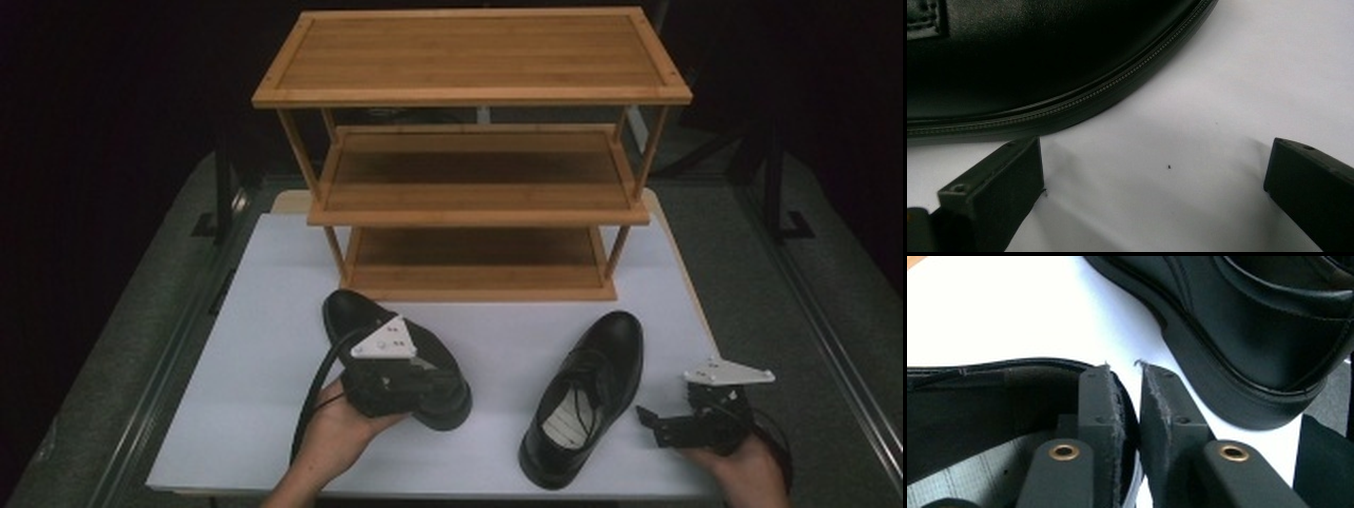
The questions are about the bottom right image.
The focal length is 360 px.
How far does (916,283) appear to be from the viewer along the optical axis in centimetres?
24.0

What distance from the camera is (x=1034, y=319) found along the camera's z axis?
0.249 meters

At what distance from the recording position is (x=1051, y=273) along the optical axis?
0.279m

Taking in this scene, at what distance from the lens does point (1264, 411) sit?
0.224m

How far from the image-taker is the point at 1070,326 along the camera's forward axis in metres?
0.254

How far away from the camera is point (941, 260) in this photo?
0.258 metres

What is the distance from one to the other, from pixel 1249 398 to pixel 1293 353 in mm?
35

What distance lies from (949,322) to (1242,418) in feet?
0.663

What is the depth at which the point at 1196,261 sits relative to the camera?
212 mm

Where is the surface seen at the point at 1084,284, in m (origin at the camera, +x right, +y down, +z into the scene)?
(-0.037, -0.077, 0.280)

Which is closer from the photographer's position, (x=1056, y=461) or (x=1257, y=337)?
(x=1056, y=461)

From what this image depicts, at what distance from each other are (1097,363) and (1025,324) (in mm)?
59

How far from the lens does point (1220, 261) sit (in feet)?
0.649

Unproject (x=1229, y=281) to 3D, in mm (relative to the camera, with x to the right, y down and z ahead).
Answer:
(53, -55, 198)

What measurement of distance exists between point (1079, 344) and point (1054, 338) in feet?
0.057

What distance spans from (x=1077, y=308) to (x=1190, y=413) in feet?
0.647

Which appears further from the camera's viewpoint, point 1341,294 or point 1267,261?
point 1267,261

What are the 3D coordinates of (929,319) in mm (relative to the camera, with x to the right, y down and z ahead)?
(-136, -42, 227)

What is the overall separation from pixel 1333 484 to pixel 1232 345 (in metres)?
0.226

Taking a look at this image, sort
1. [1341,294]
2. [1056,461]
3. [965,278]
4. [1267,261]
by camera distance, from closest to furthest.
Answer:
[1056,461], [1341,294], [1267,261], [965,278]

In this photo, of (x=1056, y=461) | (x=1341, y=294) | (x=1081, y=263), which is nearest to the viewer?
(x=1056, y=461)

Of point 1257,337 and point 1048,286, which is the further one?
point 1048,286

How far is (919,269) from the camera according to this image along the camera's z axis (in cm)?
24.8
